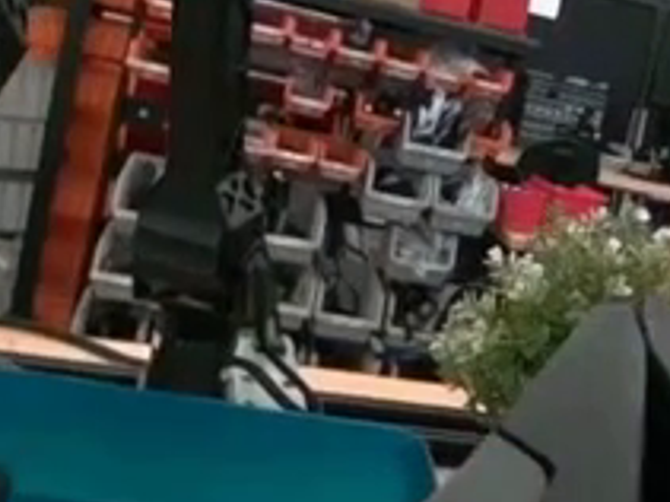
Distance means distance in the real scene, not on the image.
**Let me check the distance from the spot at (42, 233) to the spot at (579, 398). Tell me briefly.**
Around 2.45 m.

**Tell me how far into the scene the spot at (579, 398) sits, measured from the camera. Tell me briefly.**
About 0.08 m.

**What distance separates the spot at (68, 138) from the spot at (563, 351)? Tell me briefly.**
I'd say 2.42 m.

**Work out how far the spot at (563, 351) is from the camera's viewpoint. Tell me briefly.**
Its depth is about 0.09 m.

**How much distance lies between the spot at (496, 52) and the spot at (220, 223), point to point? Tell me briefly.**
roughly 1.69 m

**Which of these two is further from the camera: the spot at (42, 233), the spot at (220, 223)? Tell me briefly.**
Probably the spot at (42, 233).

